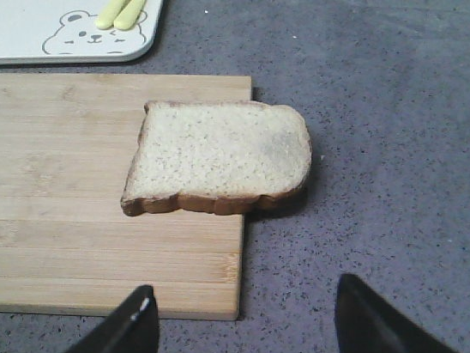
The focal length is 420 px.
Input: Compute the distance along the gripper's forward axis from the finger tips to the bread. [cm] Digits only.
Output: 21.5
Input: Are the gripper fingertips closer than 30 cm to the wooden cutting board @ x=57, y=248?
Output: yes
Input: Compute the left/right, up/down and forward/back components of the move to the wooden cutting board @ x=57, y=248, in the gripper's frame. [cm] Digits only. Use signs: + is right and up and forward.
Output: -13.3, -6.8, 16.7
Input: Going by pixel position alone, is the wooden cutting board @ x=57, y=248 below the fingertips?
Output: no
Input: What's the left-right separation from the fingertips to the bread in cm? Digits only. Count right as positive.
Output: -0.9
